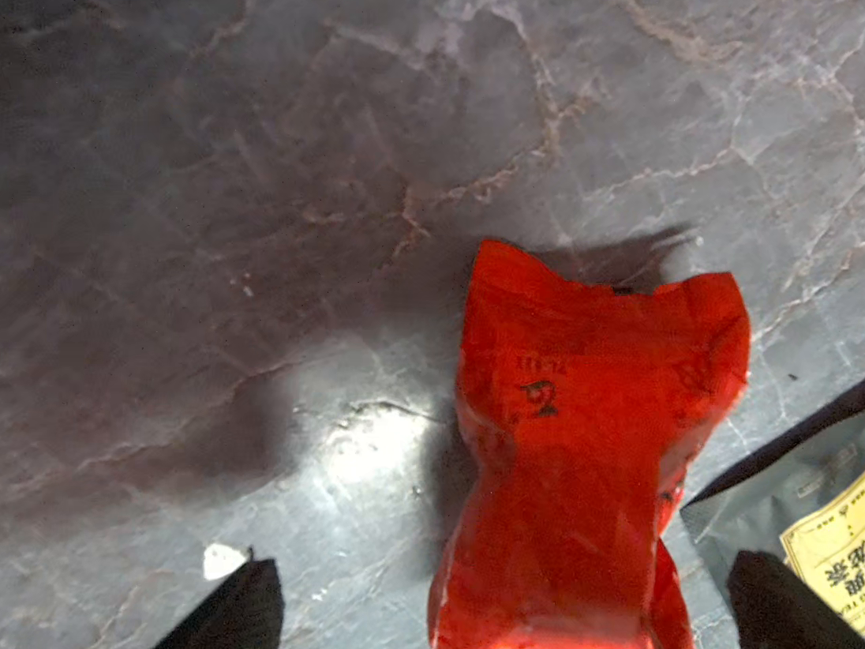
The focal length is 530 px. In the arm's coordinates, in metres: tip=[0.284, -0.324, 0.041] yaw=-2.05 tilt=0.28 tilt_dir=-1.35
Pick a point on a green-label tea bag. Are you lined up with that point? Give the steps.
Green-label tea bag: at (853, 497)
Going straight down, the gripper lands at: (509, 582)
Offset right in the image ≈ 0.102 m
Offset up in the image ≈ -0.019 m, ignoring height (the point only appears above the landing spot because of the viewpoint)
Image right, in the arm's axes = (cos(yaw), sin(yaw)) = (cos(-2.05), sin(-2.05)) = (-0.461, -0.887)
Image up, in the arm's axes = (-sin(yaw), cos(yaw)) = (0.887, -0.461)
Move = offset right · image right + offset up · image up = 0.102 · (-0.461, -0.887) + (-0.019) · (0.887, -0.461) = (-0.064, -0.082) m
Target = tip + move = (0.284, -0.324) + (-0.064, -0.082) = (0.220, -0.406) m
Distance to move = √((-0.064)² + (-0.082)²) = 0.104 m
Lined up (within 0.02 m)? 0.104 ≥ 0.02, so no
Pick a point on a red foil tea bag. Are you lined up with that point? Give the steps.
Red foil tea bag: at (601, 381)
Going straight down, the gripper lands at: (509, 582)
Offset right in the image ≈ 0.016 m
Offset up in the image ≈ 0.035 m
Image right, in the arm's axes = (cos(yaw), sin(yaw)) = (cos(-2.05), sin(-2.05)) = (-0.461, -0.887)
Image up, in the arm's axes = (-sin(yaw), cos(yaw)) = (0.887, -0.461)
Move = offset right · image right + offset up · image up = 0.016 · (-0.461, -0.887) + 0.035 · (0.887, -0.461) = (0.024, -0.030) m
Target = tip + move = (0.284, -0.324) + (0.024, -0.030) = (0.308, -0.354) m
Distance to move = √(0.024² + (-0.030)²) = 0.038 m
Lined up (within 0.02 m)? 0.038 ≥ 0.02, so no
